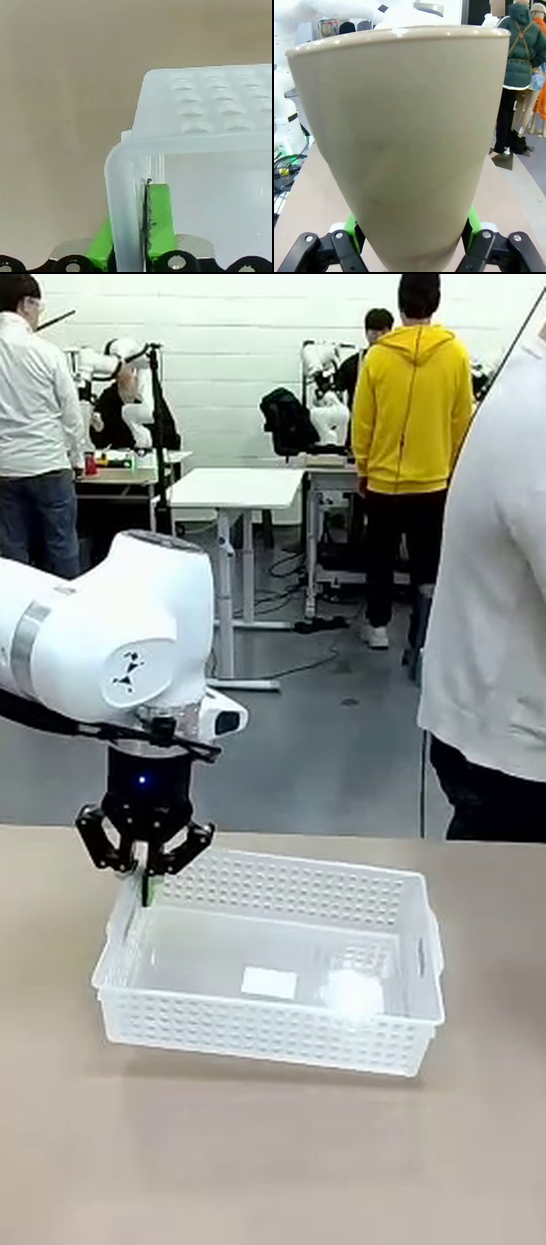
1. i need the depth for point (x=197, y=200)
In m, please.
0.204 metres from the camera.
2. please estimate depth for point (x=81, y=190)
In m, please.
Approximately 0.235 metres.
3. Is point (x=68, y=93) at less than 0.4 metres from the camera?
Yes
